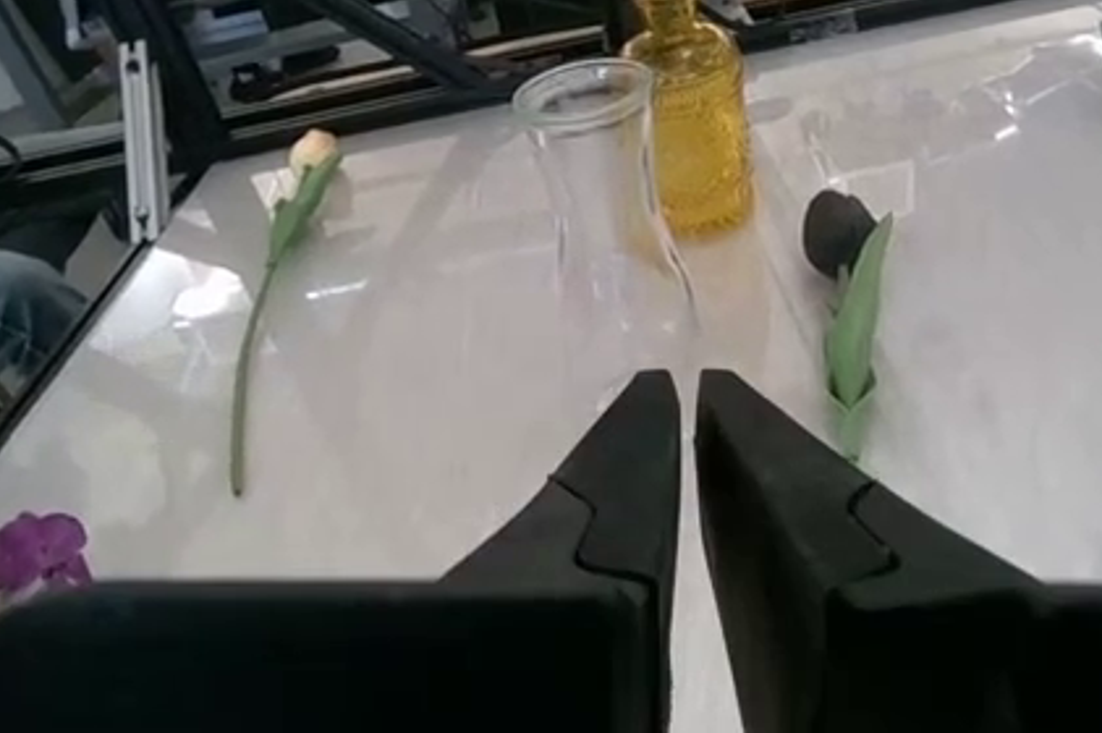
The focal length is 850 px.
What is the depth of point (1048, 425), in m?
0.311
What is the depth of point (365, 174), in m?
0.607
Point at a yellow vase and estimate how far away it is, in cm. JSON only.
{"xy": [705, 179], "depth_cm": 44.2}
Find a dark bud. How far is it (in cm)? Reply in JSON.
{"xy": [838, 226], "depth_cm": 38.5}
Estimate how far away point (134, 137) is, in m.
0.603
